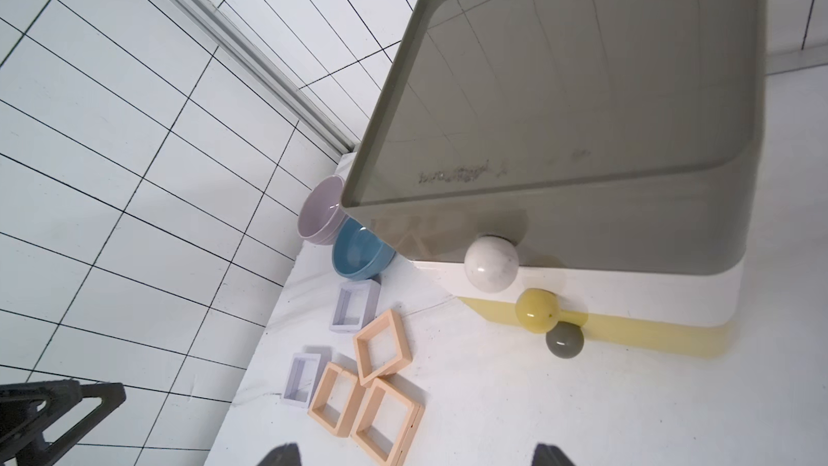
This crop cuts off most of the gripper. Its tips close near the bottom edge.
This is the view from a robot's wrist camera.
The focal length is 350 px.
distance, fingertips to the yellow knob - 152 mm
